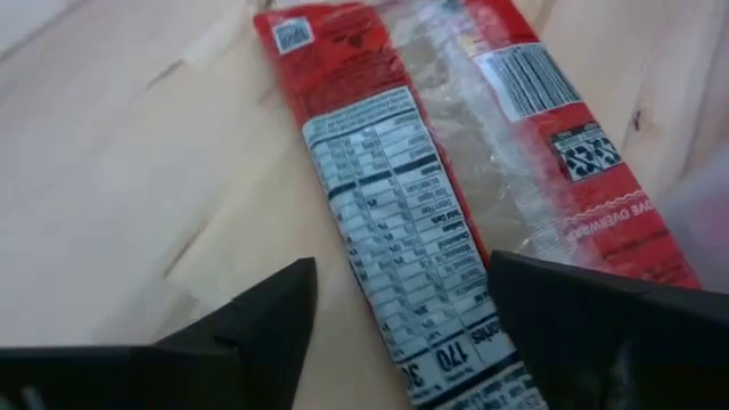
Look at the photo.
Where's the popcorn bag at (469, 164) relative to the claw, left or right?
right
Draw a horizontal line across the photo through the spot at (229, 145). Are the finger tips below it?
yes
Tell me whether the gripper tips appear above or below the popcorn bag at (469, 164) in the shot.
below
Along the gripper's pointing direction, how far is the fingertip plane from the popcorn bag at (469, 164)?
0.4 inches
